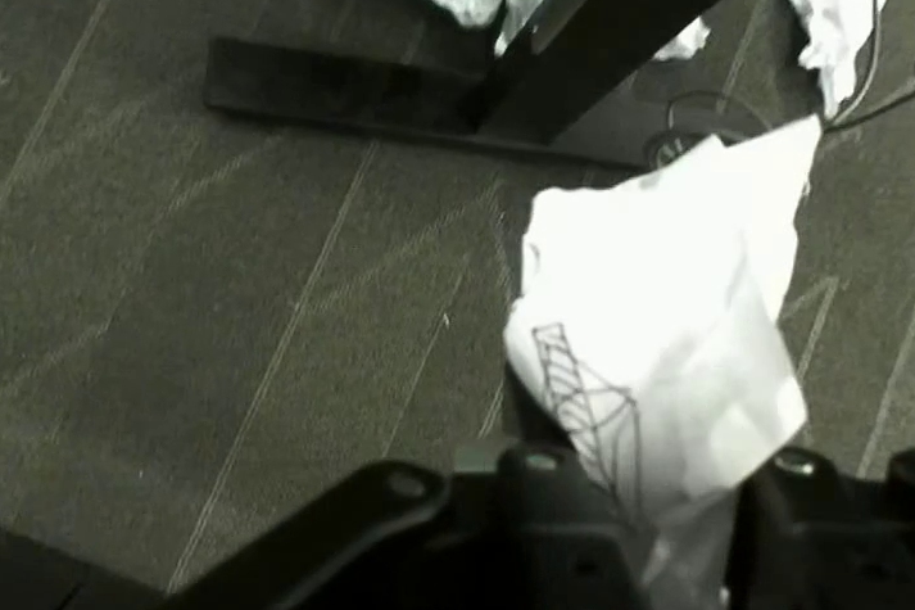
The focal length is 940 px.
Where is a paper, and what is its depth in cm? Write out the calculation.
Pixel: (644, 347)
Edge pixels: (647, 520), (665, 167)
Apparent size = √((665 - 647)² + (520 - 167)²) = 353 px
Real size ≈ 5.7 cm
Distance = focal length · real size / apparent size = 940 · 5.7 / 353 = 15.2 cm
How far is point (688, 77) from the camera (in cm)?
106.6
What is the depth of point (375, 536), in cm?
10.9
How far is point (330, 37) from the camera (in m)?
0.99
